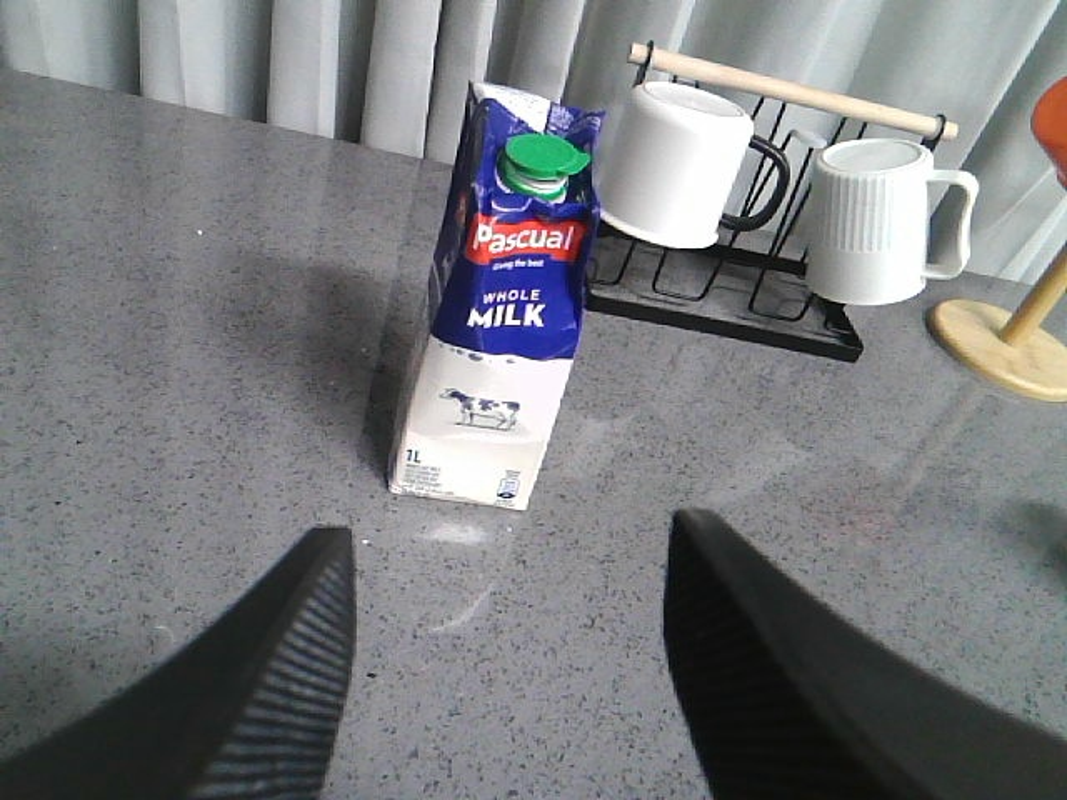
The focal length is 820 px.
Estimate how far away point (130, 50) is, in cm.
69.1
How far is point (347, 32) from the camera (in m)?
0.692
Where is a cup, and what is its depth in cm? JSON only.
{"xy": [672, 162], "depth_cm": 53.5}
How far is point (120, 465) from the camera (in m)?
0.399
